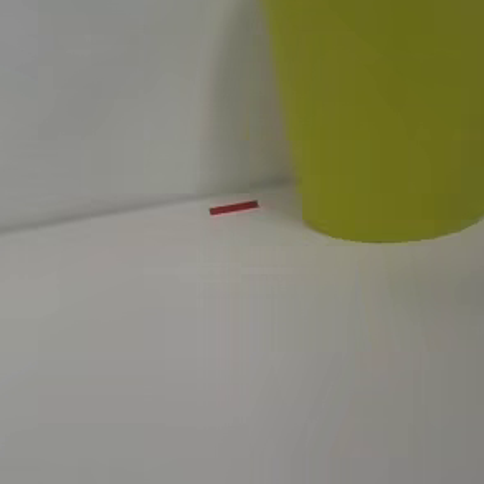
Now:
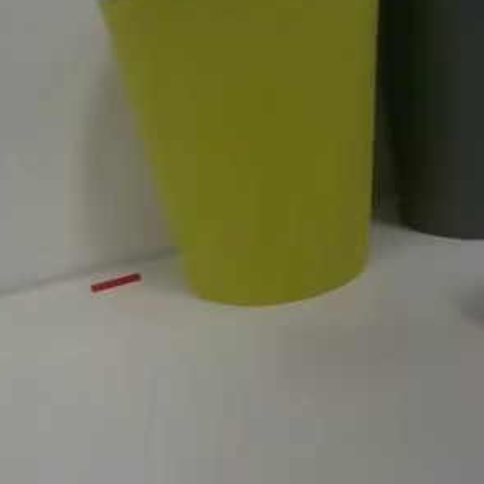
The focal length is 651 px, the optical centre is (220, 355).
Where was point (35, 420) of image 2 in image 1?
[147, 328]
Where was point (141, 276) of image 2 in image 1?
[258, 203]
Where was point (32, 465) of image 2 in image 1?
[141, 367]
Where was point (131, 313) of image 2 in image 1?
[245, 238]
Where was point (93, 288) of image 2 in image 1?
[211, 211]
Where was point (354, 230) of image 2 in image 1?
[479, 174]
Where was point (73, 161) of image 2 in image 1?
[204, 83]
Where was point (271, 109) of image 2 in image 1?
[408, 42]
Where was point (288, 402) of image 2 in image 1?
[387, 338]
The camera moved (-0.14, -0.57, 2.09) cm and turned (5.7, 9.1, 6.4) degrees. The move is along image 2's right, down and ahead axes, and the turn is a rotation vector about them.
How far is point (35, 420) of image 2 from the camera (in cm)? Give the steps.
Match in image 1: (147, 328)
Lens distortion: small
Corrected for the turn = (147, 328) rotated by (-5.7, -9.1, -6.4) degrees = (40, 408)
Parallax in y = 408 − 420 = -12 px
Pixels from centre = 408 − 355 = 53 px
Depth = (focal length × move down − pixels from centre × move ahead) / parallax = (651 × (-0.57) − 53 × 2.09) / (-12) = (-371.07 − 110.77) / (-12) = -481.84 / (-12) = 40.2 cm
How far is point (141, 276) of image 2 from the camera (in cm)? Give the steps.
Match in image 1: (258, 203)
Lens distortion: small
Corrected for the turn = (258, 203) rotated by (-5.7, -9.1, -6.4) degrees = (141, 272)
Parallax in y = 272 − 276 = -4 px, too small to triangulate
Depth by eye ≈ 59.2 cm
